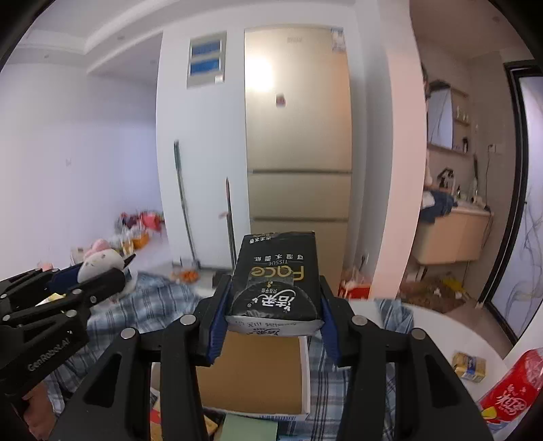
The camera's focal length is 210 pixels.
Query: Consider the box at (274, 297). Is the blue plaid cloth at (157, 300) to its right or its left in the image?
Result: Left.
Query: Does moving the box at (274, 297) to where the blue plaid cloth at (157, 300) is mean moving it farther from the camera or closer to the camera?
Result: Farther.
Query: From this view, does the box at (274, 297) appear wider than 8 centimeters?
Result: No.
